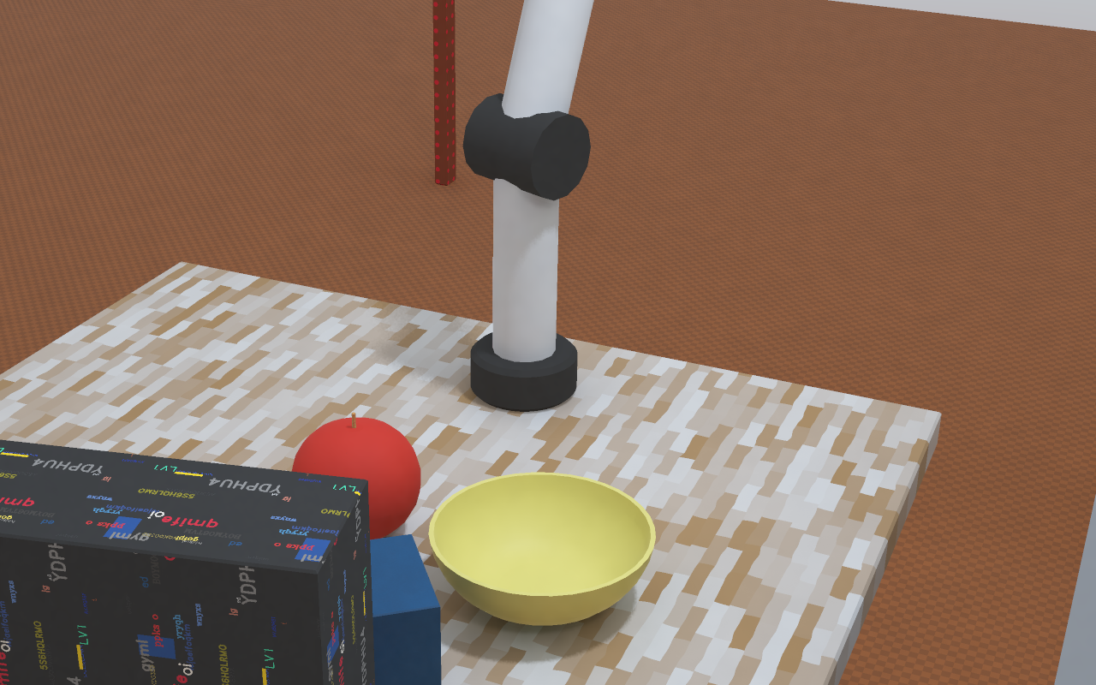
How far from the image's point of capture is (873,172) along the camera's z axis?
371.5cm

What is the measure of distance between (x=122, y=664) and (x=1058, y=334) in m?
2.673

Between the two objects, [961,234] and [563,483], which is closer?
[563,483]

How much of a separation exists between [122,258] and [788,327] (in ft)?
4.284

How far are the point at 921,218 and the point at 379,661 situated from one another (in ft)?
9.072

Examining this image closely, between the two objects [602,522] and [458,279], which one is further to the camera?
[458,279]

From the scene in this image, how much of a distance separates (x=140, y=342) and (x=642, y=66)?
10.753 feet

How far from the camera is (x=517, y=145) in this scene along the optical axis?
1.128m

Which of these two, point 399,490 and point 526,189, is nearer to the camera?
point 399,490

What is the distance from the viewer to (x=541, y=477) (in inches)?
41.18

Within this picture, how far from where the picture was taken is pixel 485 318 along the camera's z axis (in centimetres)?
297.3

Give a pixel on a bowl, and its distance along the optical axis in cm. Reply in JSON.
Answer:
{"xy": [541, 546], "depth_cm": 104.0}

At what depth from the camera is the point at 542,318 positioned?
3.942 feet

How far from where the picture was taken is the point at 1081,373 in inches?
110.92

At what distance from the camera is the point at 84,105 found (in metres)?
4.047

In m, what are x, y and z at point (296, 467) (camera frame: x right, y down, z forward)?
(-0.160, 0.079, 1.030)

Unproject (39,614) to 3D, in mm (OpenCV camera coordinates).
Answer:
(-159, 85, 508)

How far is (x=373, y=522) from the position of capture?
1019 mm
